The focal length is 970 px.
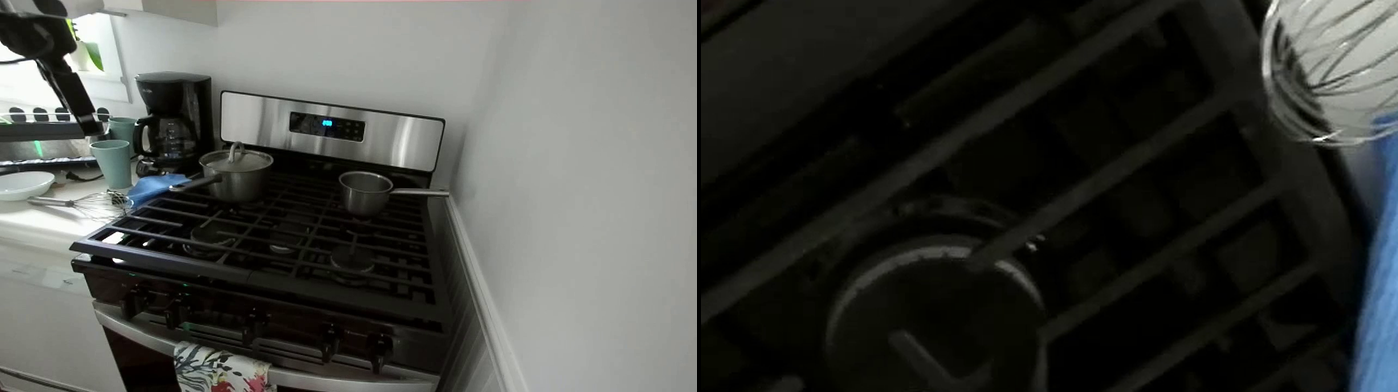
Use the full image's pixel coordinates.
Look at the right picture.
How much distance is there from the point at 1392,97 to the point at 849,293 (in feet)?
0.876

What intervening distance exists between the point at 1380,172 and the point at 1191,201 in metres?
0.096

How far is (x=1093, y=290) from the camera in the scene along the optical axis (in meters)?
0.446

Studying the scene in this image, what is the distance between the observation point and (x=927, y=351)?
18.20 inches

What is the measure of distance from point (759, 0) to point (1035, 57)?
0.108m

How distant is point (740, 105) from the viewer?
1.201ft

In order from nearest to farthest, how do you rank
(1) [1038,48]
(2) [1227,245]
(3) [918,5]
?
(3) [918,5]
(1) [1038,48]
(2) [1227,245]

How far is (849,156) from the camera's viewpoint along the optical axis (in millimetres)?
395

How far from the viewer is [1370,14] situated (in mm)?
425

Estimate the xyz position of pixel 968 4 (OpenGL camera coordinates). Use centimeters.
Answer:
(-3.1, 7.5, -39.3)

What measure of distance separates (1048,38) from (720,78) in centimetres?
12.8

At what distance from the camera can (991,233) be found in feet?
1.502

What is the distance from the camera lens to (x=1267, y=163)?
0.420 metres

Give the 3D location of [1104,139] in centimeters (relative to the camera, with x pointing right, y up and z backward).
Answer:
(2.5, 2.5, -43.0)

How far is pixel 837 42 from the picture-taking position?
365mm

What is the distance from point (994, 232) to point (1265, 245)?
12.7 centimetres

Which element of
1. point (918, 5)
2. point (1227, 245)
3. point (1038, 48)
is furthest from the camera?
point (1227, 245)

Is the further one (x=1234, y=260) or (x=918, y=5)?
(x=1234, y=260)

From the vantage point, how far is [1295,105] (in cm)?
41.7

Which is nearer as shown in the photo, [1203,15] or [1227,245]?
[1203,15]

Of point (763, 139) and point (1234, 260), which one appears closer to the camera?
point (763, 139)

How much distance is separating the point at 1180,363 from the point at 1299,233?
0.286 feet

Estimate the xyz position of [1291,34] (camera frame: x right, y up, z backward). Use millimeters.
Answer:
(104, 69, -416)
